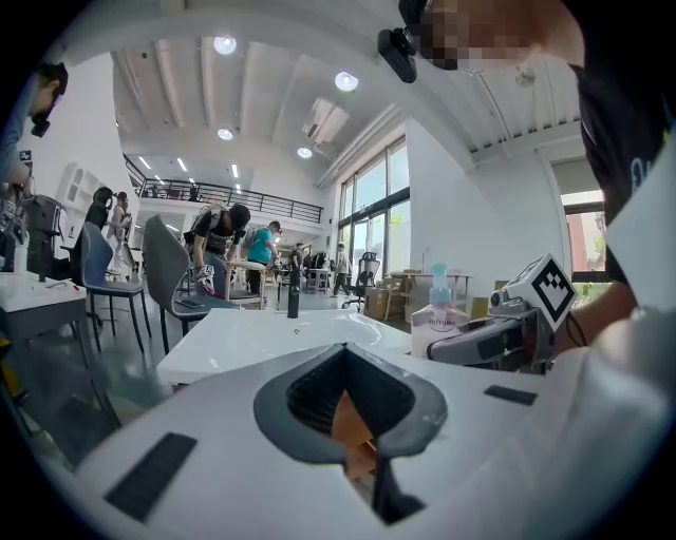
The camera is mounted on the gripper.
### Could you estimate how far the spot at pixel 228,174 is from the camera? Measure in m.
Depth: 5.93m.

### Guess how far the spot at pixel 355,223 is from the lens. Measure in m.
About 5.02m from the camera.

### Compare the spot at pixel 330,177 with the spot at pixel 351,322: which one is closer to the camera?
The spot at pixel 351,322, by the look of it.

### How far do you reckon the spot at pixel 314,178 is from the spot at pixel 330,177? Measure in m.
Roughly 0.96m.

### Compute the depth of the spot at pixel 483,220 in camera coordinates. Measure in m.
Roughly 1.71m from the viewpoint.

